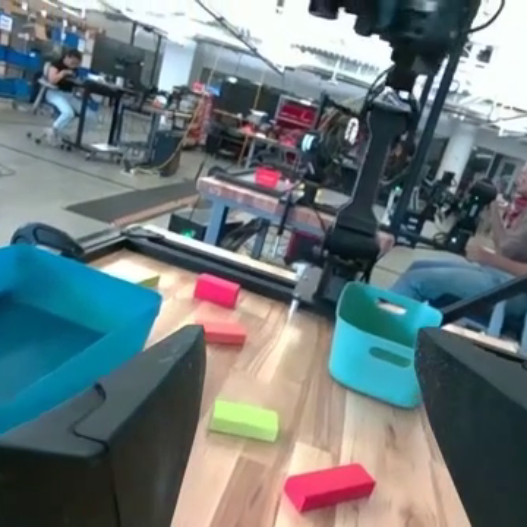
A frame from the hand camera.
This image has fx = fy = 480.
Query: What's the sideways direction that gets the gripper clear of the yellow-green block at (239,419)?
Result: right
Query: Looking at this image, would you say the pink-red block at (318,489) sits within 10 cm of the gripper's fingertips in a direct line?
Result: No
